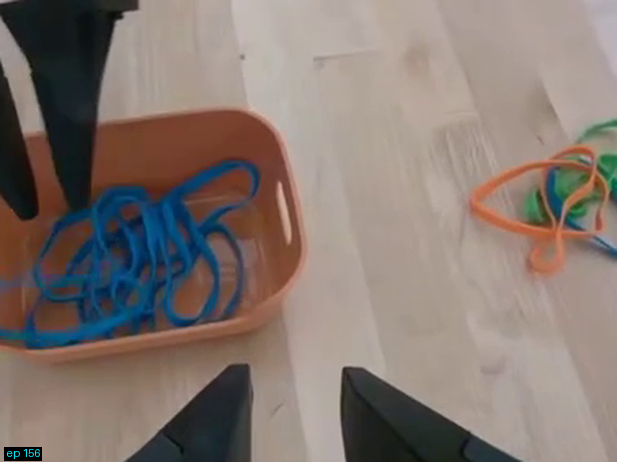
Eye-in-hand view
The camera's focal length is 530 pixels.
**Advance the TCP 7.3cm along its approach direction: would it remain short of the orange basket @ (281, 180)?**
Yes.

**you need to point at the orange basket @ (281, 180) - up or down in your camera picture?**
Up.

